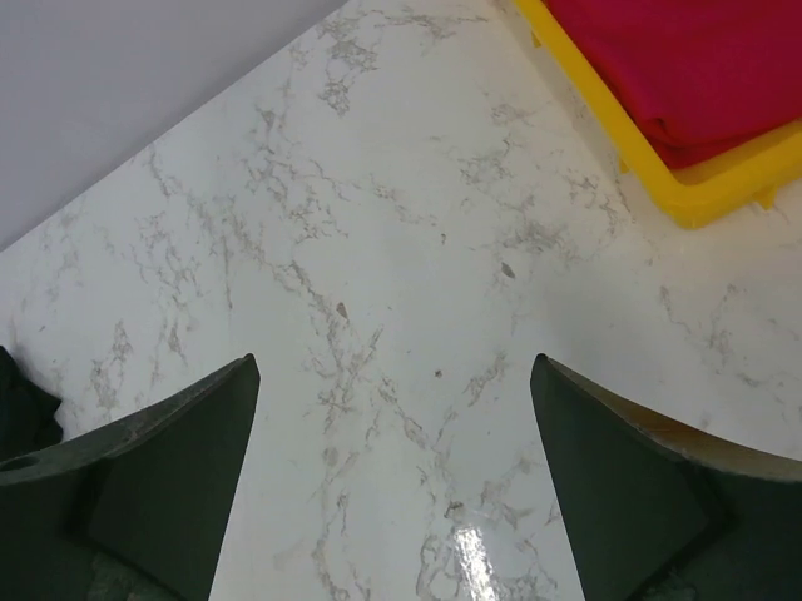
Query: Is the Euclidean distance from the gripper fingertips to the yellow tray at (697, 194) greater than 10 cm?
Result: Yes.
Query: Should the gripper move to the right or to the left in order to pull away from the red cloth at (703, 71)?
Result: left
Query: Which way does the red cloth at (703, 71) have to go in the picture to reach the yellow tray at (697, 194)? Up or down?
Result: down
